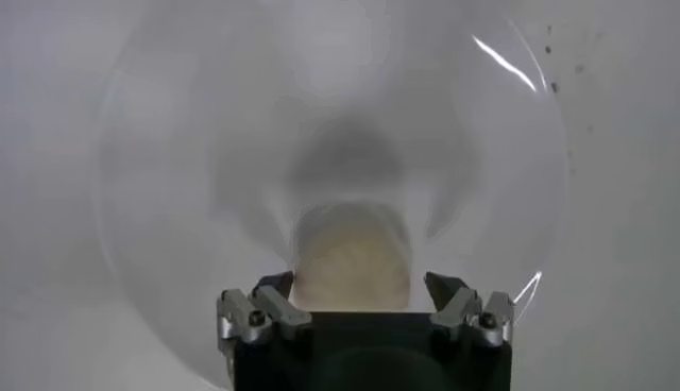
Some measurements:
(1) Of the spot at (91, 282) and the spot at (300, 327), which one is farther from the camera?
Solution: The spot at (91, 282)
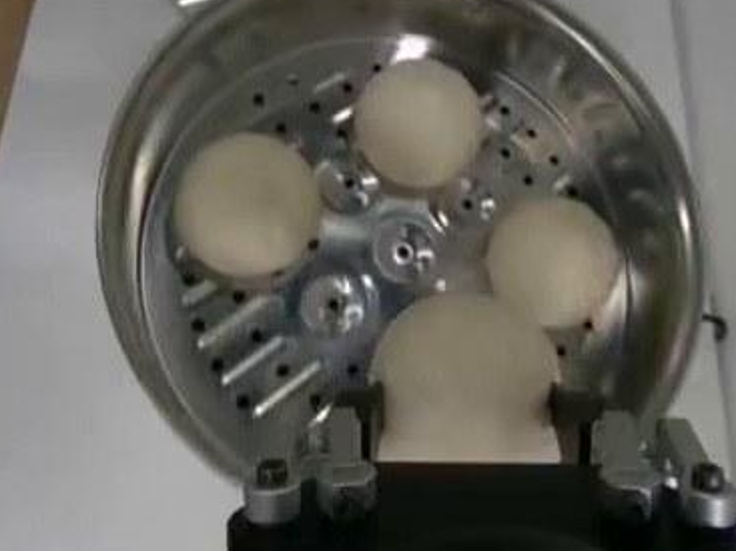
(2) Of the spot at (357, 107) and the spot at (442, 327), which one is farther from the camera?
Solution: The spot at (357, 107)
